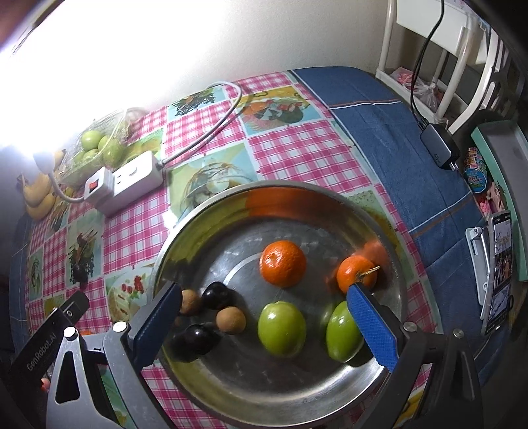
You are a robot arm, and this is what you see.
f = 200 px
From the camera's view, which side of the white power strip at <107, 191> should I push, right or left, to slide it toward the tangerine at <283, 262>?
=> left
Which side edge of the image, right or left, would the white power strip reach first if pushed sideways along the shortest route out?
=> left
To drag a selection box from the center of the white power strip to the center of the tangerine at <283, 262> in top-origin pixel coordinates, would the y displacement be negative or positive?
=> positive
